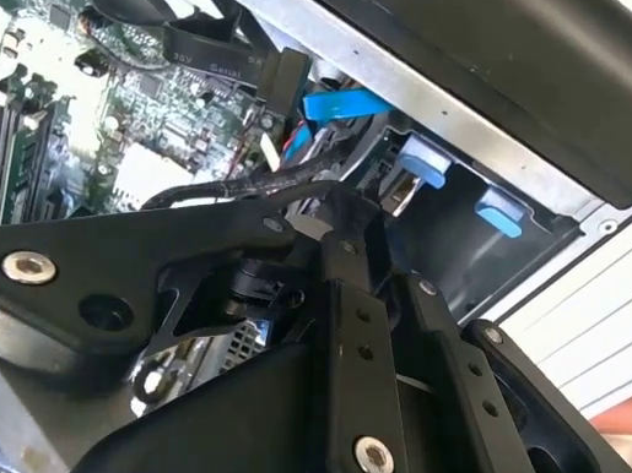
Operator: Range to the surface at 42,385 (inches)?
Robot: 2.7 in or so.
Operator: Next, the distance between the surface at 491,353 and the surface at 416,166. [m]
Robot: Around 0.064 m, point to point.
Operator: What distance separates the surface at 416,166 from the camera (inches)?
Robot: 5.9 in.
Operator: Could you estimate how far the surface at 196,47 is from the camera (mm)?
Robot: I'd say 110 mm.
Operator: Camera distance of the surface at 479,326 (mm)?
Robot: 116 mm from the camera.
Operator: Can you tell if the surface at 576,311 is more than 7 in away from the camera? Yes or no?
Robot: Yes.
